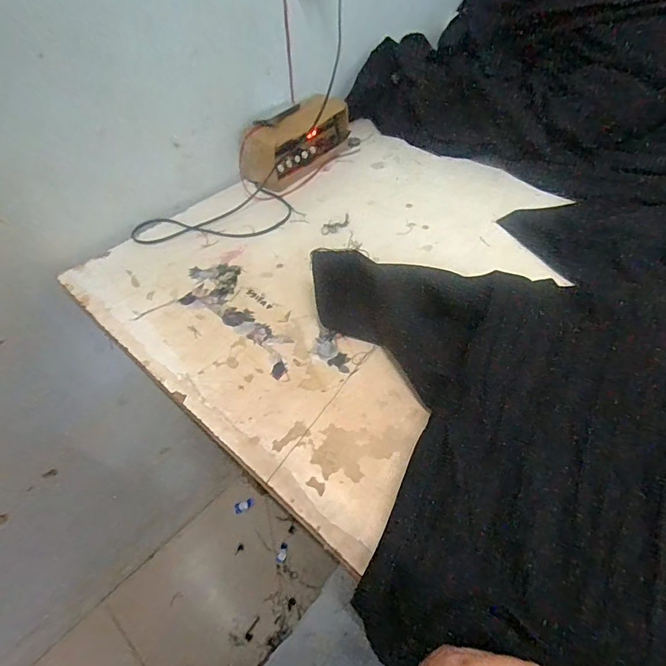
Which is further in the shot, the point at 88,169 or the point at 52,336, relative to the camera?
the point at 52,336

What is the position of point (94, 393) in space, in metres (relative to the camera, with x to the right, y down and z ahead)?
(-0.407, 0.103, 0.760)

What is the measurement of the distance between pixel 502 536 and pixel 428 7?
1.12 m

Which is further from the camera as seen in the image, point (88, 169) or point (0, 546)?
point (0, 546)

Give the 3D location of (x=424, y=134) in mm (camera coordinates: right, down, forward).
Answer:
(161, -351, 786)

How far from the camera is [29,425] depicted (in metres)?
0.70

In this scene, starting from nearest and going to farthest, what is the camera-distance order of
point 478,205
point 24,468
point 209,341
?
point 209,341 < point 478,205 < point 24,468

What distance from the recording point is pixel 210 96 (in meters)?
0.65

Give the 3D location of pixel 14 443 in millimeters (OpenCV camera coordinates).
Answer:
(-500, 173, 698)

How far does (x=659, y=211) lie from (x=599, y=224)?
0.07 metres

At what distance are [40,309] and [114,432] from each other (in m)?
0.28

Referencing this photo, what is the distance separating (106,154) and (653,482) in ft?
2.15

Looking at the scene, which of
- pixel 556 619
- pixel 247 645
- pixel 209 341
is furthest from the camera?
pixel 247 645

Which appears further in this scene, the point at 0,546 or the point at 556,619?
the point at 0,546

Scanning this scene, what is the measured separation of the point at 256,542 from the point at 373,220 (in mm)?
831

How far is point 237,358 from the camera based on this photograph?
1.597 ft

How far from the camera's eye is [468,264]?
0.56 m

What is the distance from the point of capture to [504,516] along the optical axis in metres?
0.33

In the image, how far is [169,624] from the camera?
3.181ft

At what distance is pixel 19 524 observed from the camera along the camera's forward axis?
0.74 meters

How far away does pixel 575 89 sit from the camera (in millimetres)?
654

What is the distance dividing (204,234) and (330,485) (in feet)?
1.37

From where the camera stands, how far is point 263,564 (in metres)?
1.04
